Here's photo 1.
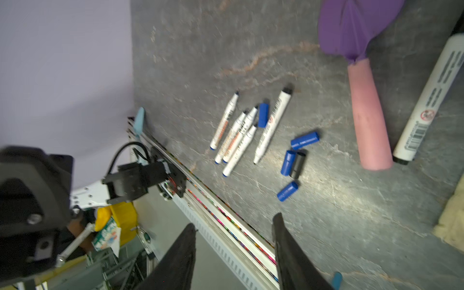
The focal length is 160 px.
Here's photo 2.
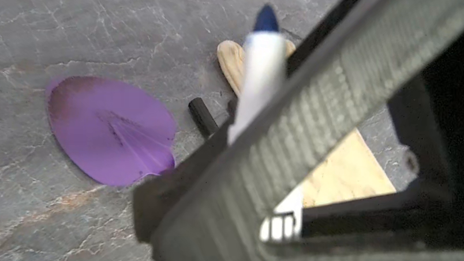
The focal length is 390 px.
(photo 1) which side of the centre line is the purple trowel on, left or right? right
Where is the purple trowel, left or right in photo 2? left
